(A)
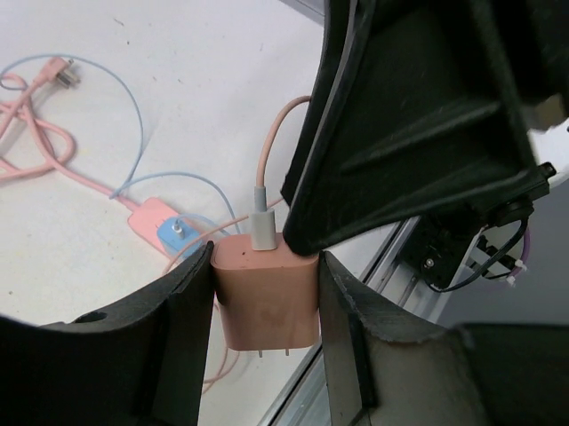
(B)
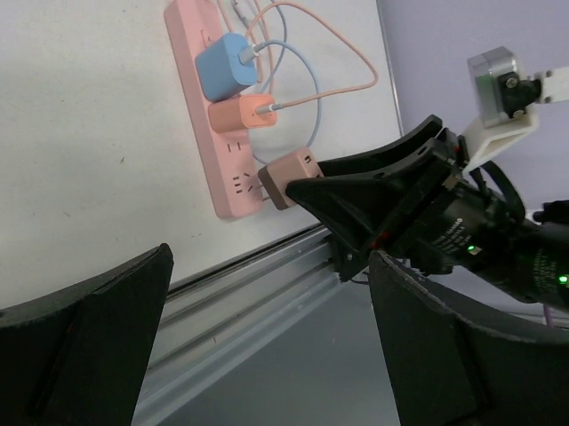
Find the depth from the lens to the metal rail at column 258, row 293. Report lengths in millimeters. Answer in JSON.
{"value_mm": 373}
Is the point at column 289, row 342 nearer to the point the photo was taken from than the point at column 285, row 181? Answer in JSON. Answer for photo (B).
{"value": false}
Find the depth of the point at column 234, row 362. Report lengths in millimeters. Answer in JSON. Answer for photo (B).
{"value_mm": 342}
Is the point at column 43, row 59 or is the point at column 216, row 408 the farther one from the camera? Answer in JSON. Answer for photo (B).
{"value": "point at column 216, row 408"}
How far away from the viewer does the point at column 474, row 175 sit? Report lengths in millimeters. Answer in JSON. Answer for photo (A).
{"value_mm": 107}
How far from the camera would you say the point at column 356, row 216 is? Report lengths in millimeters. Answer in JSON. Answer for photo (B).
{"value_mm": 265}
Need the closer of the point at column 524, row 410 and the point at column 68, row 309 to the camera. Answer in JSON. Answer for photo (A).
{"value": "point at column 524, row 410"}
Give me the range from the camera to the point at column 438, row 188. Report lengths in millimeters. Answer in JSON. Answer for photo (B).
{"value_mm": 229}
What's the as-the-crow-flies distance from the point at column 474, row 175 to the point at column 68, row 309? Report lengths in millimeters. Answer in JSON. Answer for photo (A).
{"value_mm": 394}
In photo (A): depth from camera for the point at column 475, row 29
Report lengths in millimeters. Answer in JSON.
{"value_mm": 82}
